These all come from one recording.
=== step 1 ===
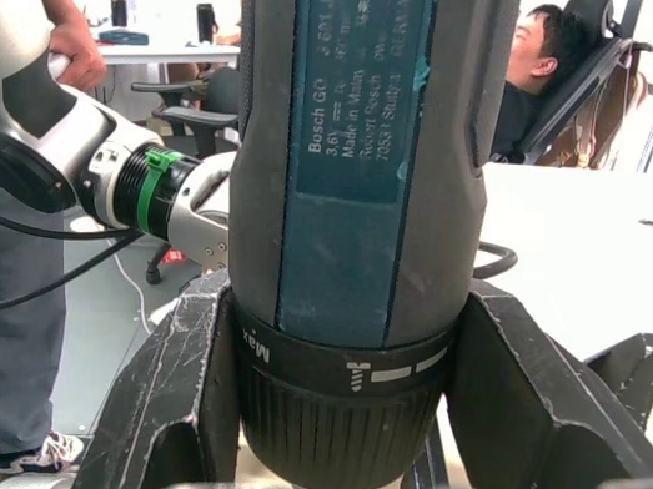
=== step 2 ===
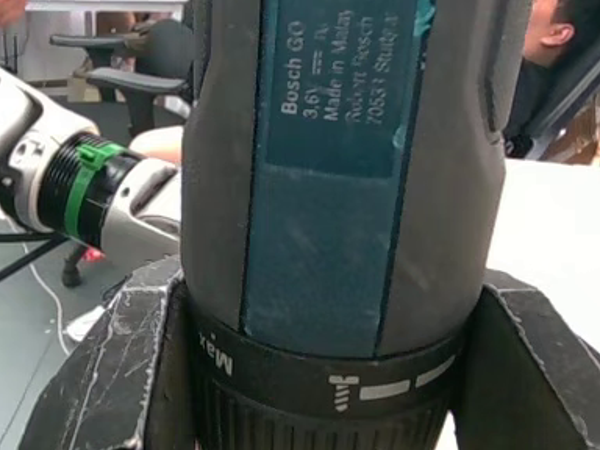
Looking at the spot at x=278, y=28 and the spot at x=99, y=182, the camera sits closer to the spot at x=278, y=28.
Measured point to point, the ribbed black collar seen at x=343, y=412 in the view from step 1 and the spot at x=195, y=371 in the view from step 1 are 0.9 in apart.
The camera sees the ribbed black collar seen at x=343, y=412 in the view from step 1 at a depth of 2.9 in.
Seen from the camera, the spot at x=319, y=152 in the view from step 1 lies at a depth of 2.4 in.
